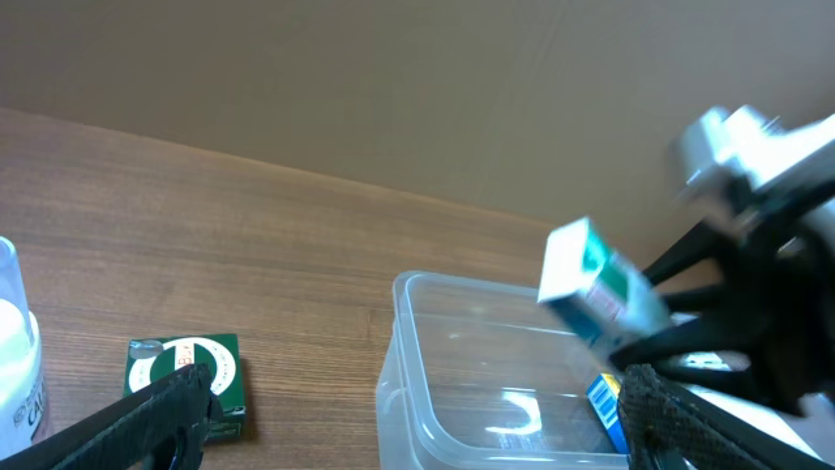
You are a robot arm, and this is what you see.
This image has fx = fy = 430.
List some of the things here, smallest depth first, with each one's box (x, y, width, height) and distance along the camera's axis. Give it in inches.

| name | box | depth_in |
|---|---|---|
| dark green box | [124, 334, 121, 106] | 9.9 |
| clear plastic bin | [376, 272, 252, 198] | 13.9 |

